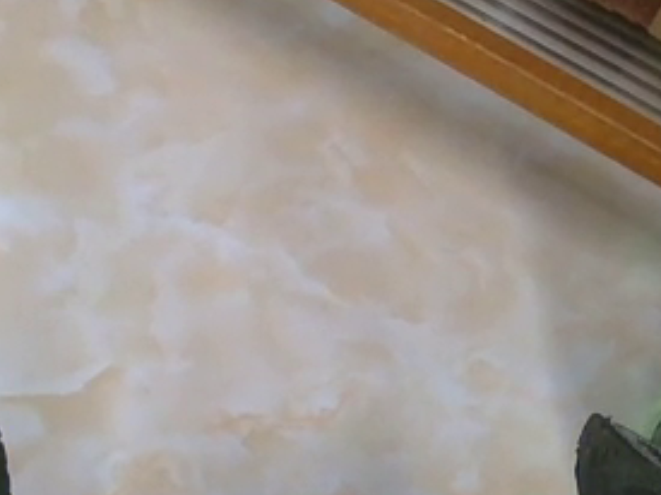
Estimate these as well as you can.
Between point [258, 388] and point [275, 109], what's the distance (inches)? Roughly 3.6 in in a straight line.
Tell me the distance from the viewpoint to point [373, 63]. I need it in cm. Maybe 29.7 cm.
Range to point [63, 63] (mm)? Looks like 273 mm.
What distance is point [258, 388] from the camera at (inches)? About 8.8 in.
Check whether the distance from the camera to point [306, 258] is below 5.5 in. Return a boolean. false
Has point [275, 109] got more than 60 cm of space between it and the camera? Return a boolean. false
